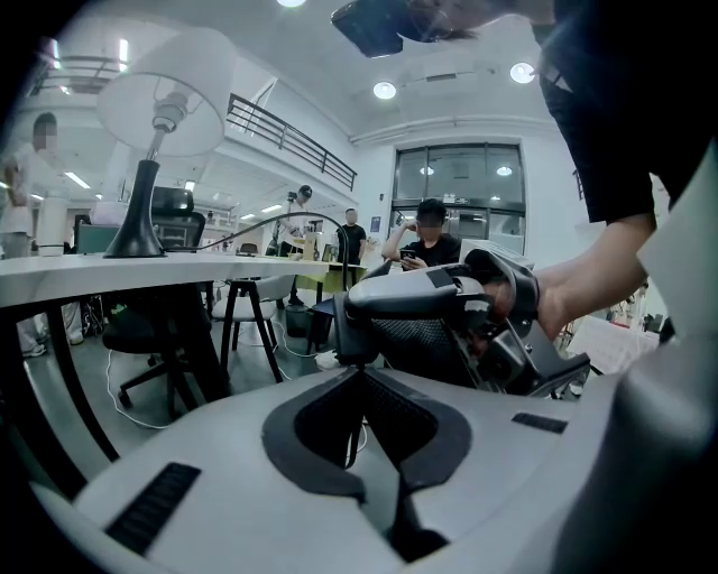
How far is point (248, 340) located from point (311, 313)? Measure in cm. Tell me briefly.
The actual distance between point (248, 340) and point (311, 313) is close to 62 cm.
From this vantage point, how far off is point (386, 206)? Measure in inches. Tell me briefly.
Point (386, 206) has a depth from the camera of 165 in.
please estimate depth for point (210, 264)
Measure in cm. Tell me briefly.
The depth of point (210, 264) is 11 cm.
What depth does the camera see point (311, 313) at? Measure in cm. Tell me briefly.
In camera coordinates, point (311, 313) has a depth of 148 cm.
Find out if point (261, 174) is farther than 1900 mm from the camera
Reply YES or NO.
YES
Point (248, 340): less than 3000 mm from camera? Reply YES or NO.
YES
